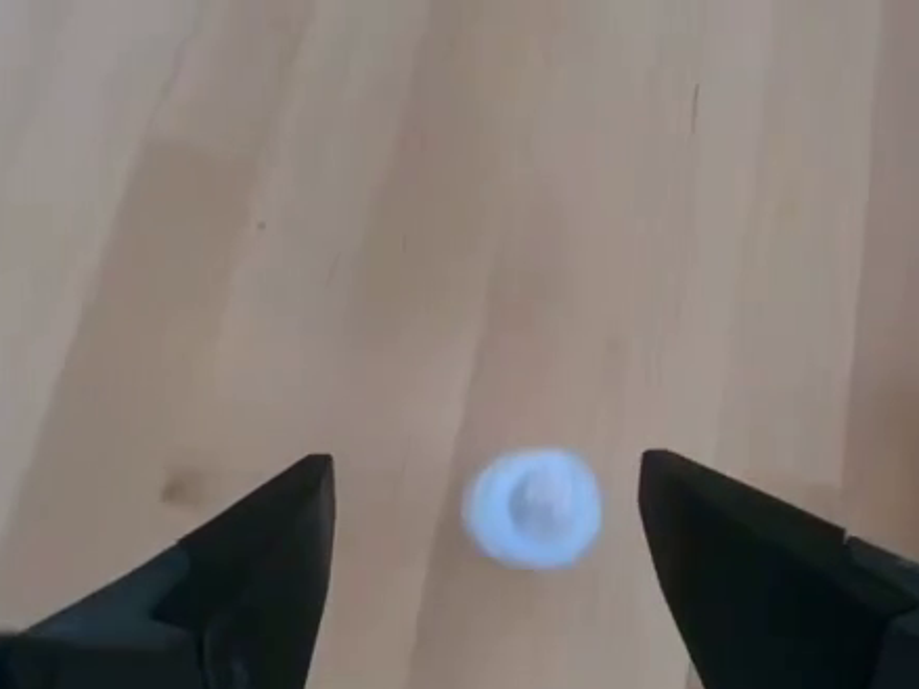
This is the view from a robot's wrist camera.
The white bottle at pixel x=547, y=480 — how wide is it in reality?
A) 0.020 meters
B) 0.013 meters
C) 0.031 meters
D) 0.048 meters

D

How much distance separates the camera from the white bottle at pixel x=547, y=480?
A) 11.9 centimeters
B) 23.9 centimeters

B

